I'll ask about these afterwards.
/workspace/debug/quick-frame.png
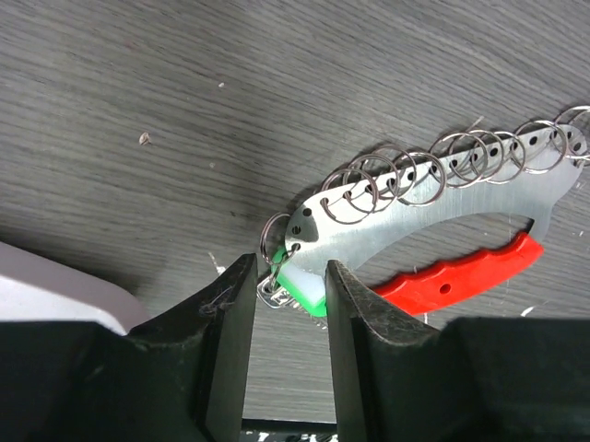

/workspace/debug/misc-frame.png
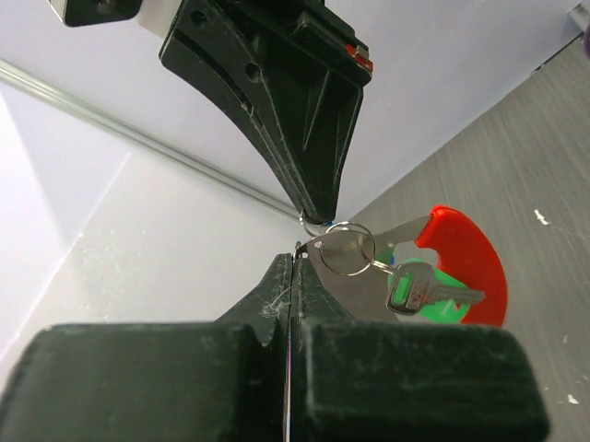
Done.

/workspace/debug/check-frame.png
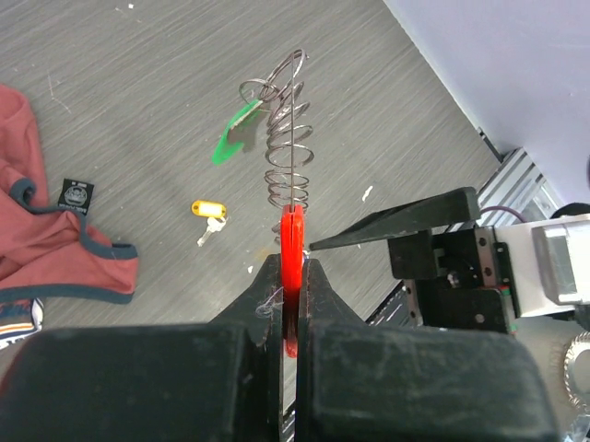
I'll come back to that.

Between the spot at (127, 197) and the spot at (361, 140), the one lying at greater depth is the spot at (361, 140).
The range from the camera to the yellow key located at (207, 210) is 51.7 centimeters.
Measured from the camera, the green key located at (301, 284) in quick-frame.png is 17.0 centimeters away.
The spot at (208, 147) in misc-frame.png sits 91.8 centimeters from the camera.
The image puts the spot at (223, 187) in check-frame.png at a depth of 53.3 centimeters.
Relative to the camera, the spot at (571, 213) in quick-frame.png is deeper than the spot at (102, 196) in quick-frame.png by 5.4 centimeters.
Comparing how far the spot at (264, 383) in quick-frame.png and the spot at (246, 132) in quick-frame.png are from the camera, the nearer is the spot at (246, 132) in quick-frame.png.
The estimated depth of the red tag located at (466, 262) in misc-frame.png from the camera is 14.9 centimeters.
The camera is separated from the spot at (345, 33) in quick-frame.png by 12.7 centimeters.
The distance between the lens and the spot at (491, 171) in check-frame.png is 70.5 centimeters.
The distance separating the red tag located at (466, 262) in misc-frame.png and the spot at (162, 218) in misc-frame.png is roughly 78.8 centimeters.
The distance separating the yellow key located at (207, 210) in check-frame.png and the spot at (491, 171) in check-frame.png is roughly 55.1 centimeters.
